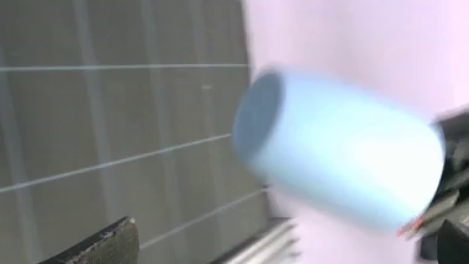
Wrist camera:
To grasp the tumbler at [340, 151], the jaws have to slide right.
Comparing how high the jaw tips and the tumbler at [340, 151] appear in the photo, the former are lower.
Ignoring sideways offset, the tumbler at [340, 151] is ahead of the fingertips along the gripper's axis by 82 millimeters.
